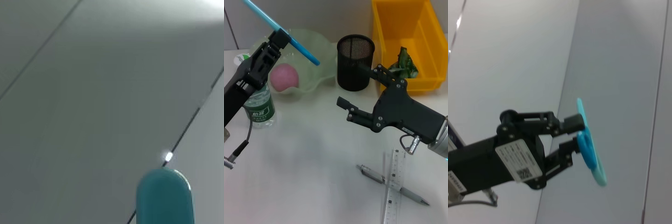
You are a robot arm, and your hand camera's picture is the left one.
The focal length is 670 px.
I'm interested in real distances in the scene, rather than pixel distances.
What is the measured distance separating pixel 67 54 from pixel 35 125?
8.4cm

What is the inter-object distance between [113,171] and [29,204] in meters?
0.194

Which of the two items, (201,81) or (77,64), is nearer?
(77,64)

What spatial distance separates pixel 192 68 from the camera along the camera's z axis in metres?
1.043

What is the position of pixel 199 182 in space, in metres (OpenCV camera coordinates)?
(0.127, 0.104, 1.029)

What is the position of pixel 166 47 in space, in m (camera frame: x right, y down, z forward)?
(0.074, -0.088, 0.935)

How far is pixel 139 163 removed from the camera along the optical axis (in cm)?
96.8

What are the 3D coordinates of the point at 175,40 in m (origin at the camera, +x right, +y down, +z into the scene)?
(0.087, -0.101, 0.954)

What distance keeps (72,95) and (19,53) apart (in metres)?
0.127

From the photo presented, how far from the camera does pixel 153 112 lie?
3.150 feet

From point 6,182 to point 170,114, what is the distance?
39.9 cm

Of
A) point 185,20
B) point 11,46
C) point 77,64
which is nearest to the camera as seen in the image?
point 11,46

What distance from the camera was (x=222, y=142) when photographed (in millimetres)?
1073

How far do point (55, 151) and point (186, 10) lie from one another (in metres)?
0.323

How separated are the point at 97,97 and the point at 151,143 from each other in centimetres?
20.8

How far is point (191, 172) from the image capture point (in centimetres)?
104.2

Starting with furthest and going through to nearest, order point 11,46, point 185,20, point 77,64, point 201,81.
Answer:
point 201,81 > point 185,20 > point 77,64 > point 11,46

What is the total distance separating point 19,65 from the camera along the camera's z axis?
0.639m

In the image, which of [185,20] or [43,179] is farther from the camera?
[185,20]

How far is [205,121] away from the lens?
1.101 meters

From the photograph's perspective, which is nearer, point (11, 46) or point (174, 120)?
point (11, 46)

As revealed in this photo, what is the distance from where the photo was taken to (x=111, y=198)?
3.012ft

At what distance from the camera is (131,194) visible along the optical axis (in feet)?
3.191
